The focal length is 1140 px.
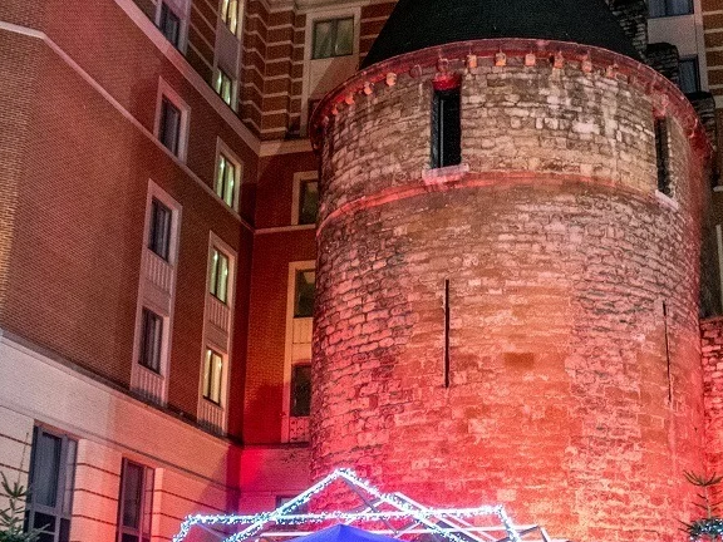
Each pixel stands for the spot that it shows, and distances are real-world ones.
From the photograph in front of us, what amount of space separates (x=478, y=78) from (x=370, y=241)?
11.1 feet

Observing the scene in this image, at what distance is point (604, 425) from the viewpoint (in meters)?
17.9

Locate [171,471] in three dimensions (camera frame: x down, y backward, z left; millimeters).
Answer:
(4110, -23819, 3869)

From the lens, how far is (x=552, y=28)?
2001cm

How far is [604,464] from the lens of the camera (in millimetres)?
17678

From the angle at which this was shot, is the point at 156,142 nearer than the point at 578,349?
No

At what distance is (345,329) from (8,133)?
21.7ft

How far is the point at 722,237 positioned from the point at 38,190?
15.3m

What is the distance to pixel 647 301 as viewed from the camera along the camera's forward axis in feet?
62.5

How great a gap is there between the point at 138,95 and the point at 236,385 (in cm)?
749

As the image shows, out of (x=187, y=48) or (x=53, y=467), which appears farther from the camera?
(x=187, y=48)

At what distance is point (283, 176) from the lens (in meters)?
29.9

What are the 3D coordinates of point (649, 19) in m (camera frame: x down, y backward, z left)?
(-6.55, -29.13, -7.49)

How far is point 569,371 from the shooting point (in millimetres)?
17957

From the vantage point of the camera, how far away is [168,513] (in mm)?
23371

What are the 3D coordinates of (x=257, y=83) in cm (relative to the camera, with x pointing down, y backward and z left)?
(-504, -3107, 275)

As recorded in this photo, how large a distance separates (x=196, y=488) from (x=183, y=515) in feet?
2.70

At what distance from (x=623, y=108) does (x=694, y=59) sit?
9.55m

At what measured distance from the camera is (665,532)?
18.0 metres

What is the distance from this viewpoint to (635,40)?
2622cm

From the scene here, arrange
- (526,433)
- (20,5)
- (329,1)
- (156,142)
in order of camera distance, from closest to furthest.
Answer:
(526,433) → (20,5) → (156,142) → (329,1)

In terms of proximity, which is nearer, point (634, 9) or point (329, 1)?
point (634, 9)

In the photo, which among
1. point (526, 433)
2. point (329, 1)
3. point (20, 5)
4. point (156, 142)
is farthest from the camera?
point (329, 1)
